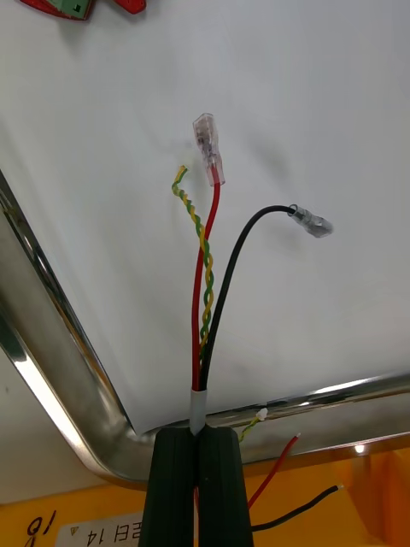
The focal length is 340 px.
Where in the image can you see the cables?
[205,299]

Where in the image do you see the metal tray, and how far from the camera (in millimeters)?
[52, 375], 159 millimeters

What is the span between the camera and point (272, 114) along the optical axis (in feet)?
0.436

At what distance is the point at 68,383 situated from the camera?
0.546ft

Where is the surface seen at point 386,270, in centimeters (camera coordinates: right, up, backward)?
(9.2, 0.1, -16.4)

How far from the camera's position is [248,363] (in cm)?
18.8

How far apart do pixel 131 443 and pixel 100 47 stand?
20.1 centimetres

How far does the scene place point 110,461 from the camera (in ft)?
0.614

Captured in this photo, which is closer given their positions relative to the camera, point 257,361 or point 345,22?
point 345,22

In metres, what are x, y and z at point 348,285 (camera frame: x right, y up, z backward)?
(0.075, -0.006, -0.167)

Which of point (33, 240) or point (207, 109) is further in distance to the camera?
point (33, 240)

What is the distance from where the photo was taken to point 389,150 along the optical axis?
5.49 inches

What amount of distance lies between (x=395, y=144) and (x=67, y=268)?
15.5 cm

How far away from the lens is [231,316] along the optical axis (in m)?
0.174

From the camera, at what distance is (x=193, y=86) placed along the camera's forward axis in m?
0.128

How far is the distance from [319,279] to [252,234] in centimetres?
4.2

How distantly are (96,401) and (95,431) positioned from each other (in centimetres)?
1.6

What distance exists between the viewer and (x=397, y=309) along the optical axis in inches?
6.84

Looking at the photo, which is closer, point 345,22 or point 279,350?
point 345,22
